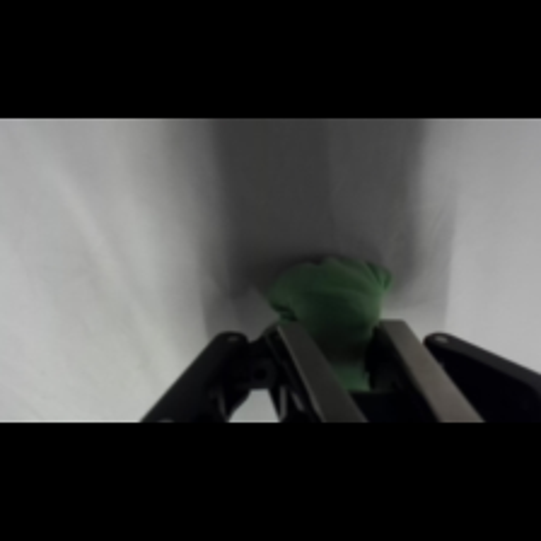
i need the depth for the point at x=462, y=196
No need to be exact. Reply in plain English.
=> The camera is separated from the point at x=462, y=196 by 15 cm.
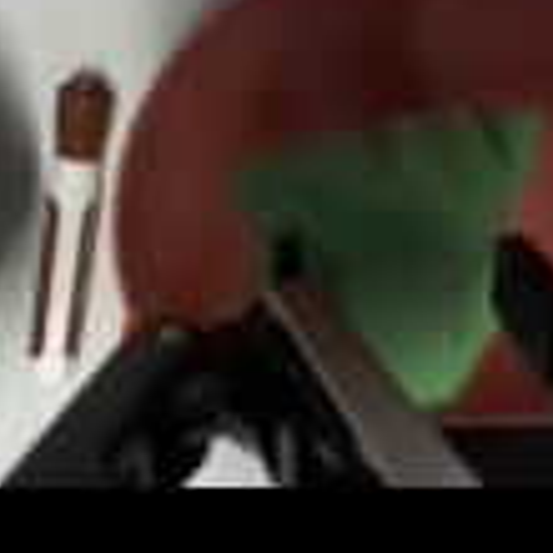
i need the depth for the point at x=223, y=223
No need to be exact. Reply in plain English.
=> The camera is separated from the point at x=223, y=223 by 22 cm.
